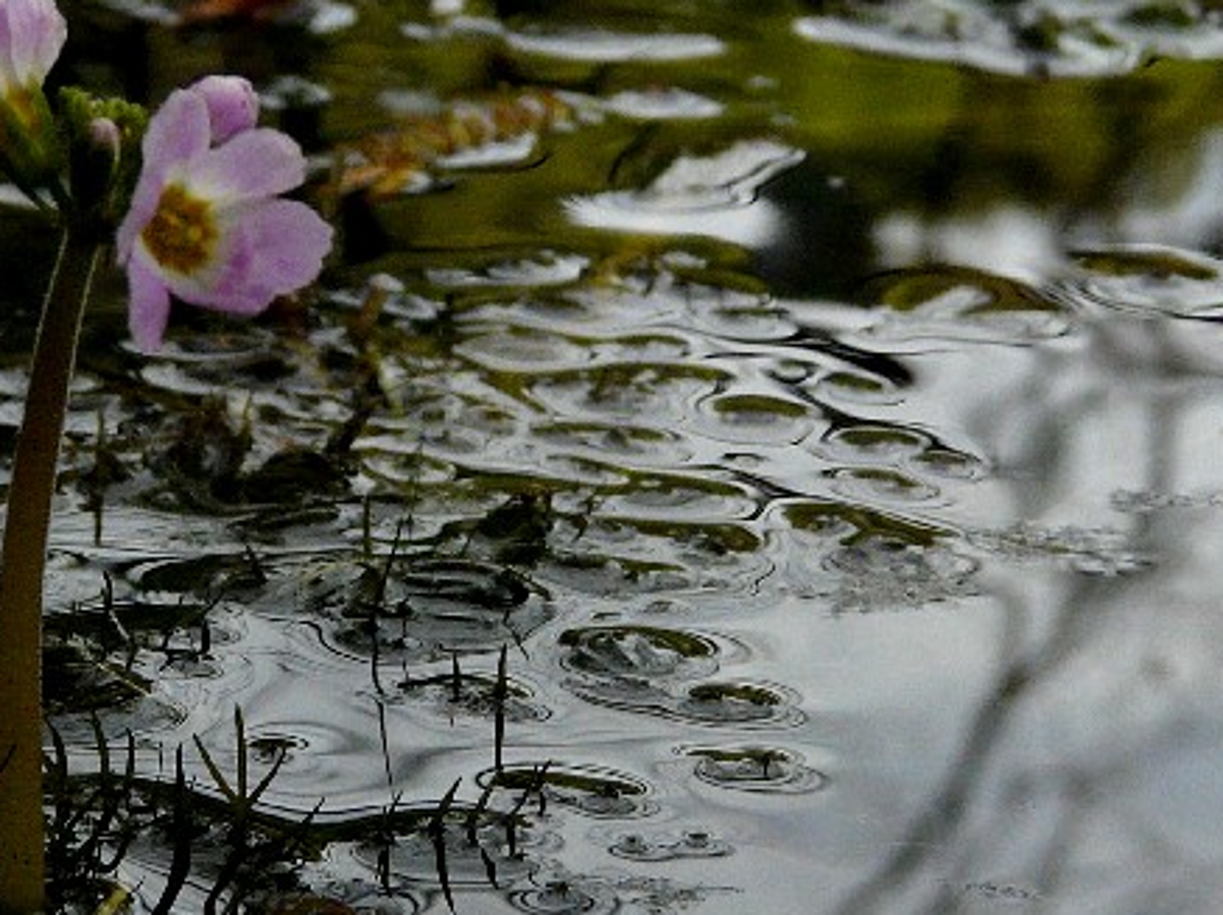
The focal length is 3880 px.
From the camera, how far is the brown flower stem at [26, 594] (millimetres)? Just the number. 343
Does the spot at pixel [454, 614] appear closer to the camera than the pink flower at [216, 211] in this picture? Yes or no? No.
How far away does the spot at pixel [994, 804] sit from the point where this was shot (millimetres)? Just the number. 384
